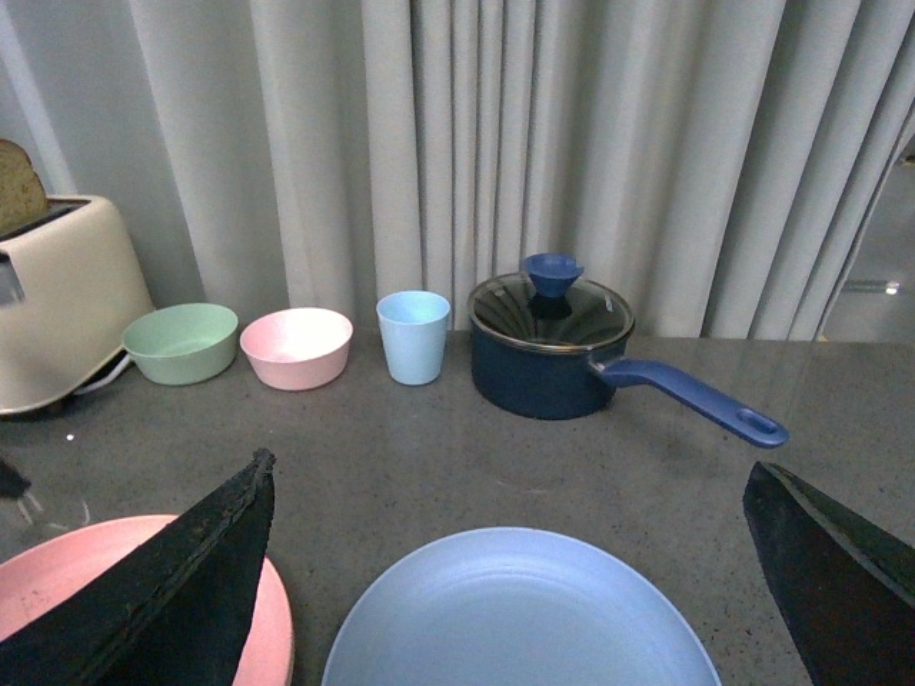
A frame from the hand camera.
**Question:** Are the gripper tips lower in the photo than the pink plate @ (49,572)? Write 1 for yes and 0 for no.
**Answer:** 0

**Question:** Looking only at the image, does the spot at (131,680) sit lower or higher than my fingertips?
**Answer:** lower

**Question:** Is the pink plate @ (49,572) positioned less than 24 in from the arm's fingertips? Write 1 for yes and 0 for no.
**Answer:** 1

